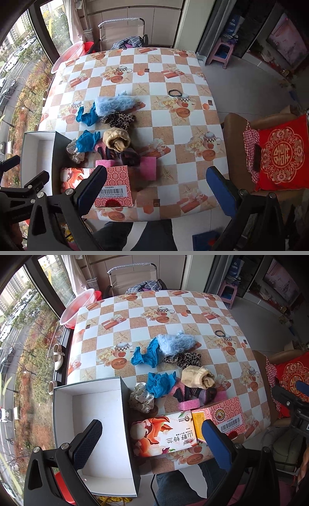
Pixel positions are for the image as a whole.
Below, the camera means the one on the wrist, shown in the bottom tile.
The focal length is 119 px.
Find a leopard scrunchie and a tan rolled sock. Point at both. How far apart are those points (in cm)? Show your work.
Leopard scrunchie: at (183, 359), depth: about 35.1 cm
Tan rolled sock: at (197, 377), depth: about 26.1 cm
Offset across the image: about 6.4 cm
Depth offset = 35.1 - 26.1 = 9.0 cm
Distance = sqrt(offset across the image^2 + depth offset^2) = sqrt(6.4^2 + 9.0^2) = 11.0 cm
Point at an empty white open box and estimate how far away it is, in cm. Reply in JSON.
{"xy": [96, 415], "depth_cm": 32.5}
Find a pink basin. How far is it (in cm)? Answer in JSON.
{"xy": [77, 307], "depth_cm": 77.3}
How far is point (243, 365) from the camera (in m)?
0.37
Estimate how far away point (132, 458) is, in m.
0.23
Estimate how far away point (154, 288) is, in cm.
65.4
